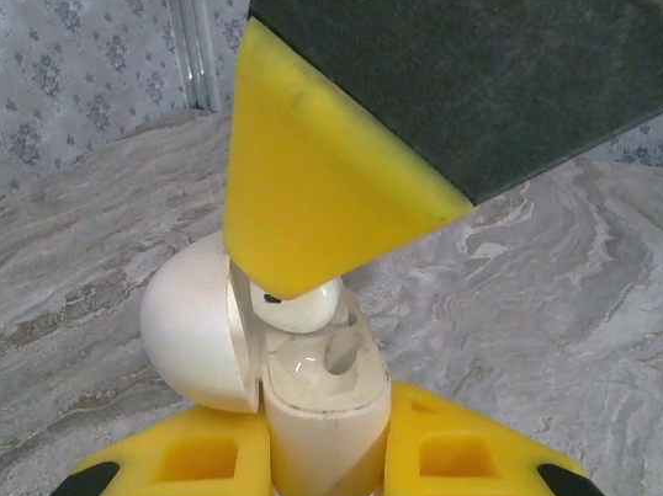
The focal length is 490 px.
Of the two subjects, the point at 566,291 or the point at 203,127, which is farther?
the point at 203,127

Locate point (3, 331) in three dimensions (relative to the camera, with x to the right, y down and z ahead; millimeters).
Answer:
(-240, 61, 346)

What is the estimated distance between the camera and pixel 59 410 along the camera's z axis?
290 mm

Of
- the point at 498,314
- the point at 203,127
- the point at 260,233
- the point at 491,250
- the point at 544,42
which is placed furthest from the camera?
the point at 203,127

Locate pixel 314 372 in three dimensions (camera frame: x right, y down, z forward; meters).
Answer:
(-0.003, 0.019, 0.076)

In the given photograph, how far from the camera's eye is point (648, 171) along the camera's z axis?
1.732 ft

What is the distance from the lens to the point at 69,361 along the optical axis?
321 millimetres

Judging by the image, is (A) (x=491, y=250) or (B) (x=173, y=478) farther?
(A) (x=491, y=250)

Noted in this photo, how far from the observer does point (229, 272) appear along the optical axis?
0.241ft

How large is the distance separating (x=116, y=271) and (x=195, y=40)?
19.61 inches

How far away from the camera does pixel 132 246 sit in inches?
17.01

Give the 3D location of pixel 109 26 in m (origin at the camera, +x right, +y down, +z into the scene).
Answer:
(-0.299, -0.298, 0.628)

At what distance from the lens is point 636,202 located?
0.474 meters

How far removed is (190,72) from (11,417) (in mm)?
630

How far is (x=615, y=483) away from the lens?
24.8 centimetres

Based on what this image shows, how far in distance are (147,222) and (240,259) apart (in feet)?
1.387

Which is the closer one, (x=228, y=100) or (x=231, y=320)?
(x=231, y=320)

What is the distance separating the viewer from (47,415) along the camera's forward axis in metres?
0.287

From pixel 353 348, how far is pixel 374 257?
0.023 metres

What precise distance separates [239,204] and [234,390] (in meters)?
0.026

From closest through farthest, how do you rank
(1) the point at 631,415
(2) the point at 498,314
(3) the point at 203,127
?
(1) the point at 631,415
(2) the point at 498,314
(3) the point at 203,127

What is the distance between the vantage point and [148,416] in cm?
28.6

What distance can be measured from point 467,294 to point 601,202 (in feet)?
0.688
